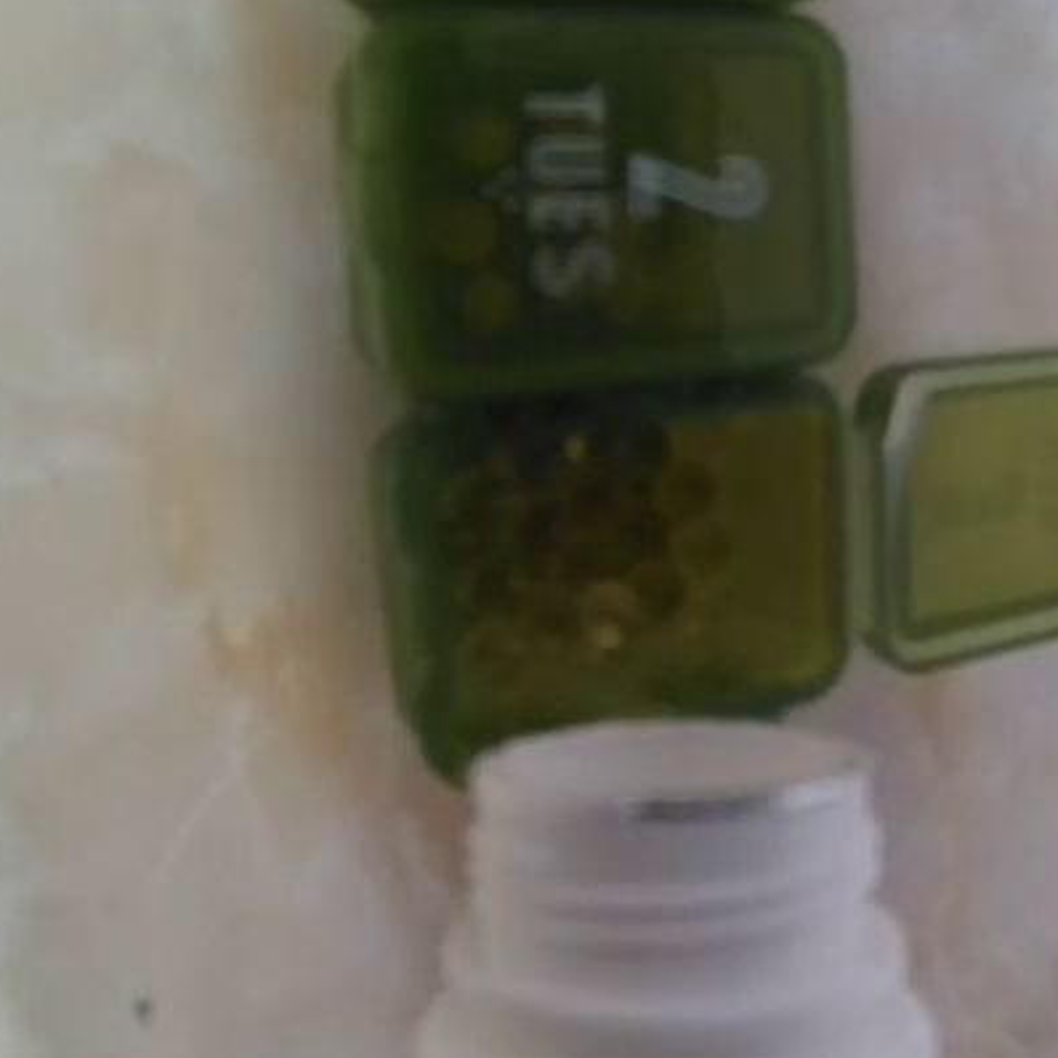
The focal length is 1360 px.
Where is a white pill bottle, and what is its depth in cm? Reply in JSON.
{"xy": [668, 971], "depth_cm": 6.9}
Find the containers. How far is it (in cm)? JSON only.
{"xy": [596, 200], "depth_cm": 9.8}
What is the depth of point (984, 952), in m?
0.16
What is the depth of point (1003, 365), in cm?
12.3
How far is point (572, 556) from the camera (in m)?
0.10
